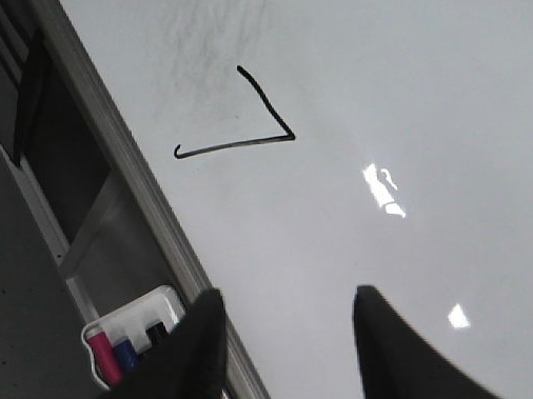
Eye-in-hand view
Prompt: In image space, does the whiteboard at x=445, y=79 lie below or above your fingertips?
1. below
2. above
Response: 2

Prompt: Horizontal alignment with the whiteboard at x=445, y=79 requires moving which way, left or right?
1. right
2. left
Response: 1

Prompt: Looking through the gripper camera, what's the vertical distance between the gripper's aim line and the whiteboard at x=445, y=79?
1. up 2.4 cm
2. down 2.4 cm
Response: 1

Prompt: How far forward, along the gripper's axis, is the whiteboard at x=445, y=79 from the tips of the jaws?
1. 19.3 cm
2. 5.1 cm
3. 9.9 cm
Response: 1

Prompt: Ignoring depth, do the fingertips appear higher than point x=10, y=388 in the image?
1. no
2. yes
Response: 2

